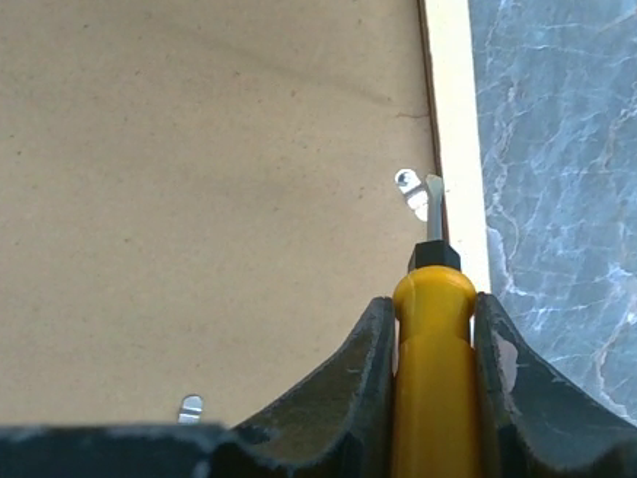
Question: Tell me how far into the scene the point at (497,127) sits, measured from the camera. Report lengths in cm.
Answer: 24 cm

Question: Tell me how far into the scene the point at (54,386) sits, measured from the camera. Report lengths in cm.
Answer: 27 cm

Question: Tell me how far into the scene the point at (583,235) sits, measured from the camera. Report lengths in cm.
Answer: 26 cm

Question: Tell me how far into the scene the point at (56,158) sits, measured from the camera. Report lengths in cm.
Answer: 23 cm

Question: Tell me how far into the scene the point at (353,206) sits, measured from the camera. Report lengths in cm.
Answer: 24 cm

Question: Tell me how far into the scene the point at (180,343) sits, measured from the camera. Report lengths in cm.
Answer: 26 cm

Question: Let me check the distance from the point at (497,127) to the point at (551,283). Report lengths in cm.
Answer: 8 cm

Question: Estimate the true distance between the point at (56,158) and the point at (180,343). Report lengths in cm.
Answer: 8 cm

